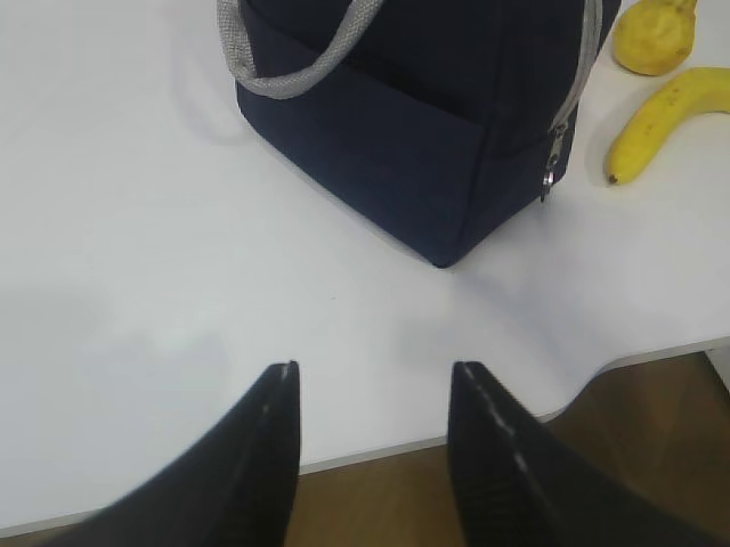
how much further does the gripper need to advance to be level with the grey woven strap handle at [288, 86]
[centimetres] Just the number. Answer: 23.0
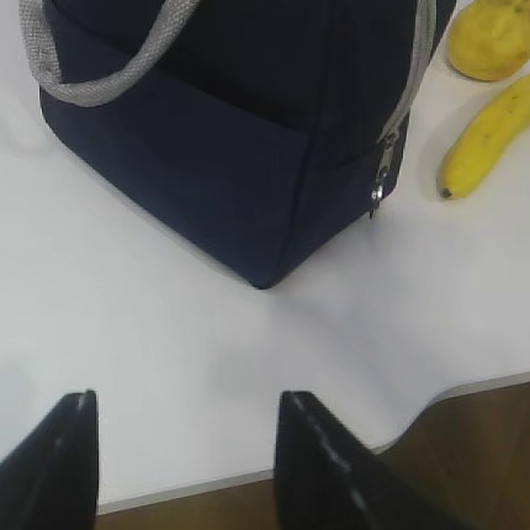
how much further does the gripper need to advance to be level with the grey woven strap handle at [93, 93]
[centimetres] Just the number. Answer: 23.1
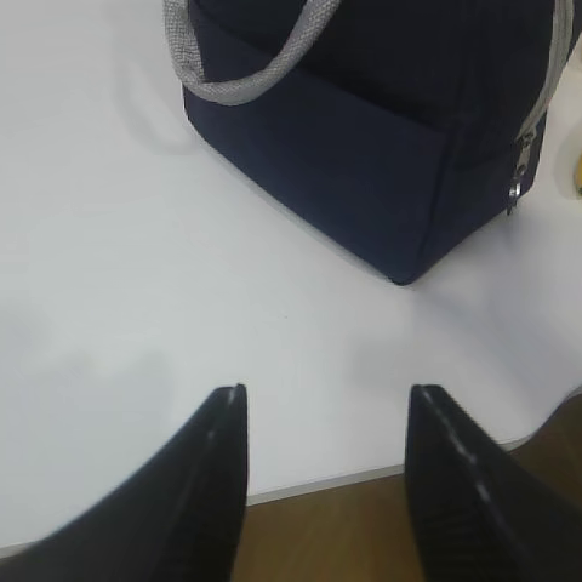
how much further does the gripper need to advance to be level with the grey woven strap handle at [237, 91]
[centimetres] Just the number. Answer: 23.0
